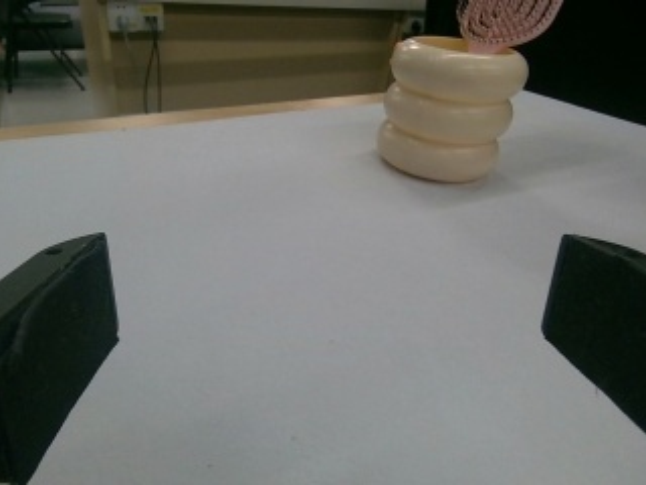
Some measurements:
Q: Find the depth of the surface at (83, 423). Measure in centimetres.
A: 15.5
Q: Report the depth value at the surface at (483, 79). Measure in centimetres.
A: 32.5
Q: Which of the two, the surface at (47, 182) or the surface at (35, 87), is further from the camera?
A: surface at (35, 87)
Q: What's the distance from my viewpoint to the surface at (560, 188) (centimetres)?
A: 39.6
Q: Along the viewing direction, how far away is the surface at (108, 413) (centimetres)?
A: 16.0
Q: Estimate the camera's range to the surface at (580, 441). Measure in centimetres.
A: 18.0
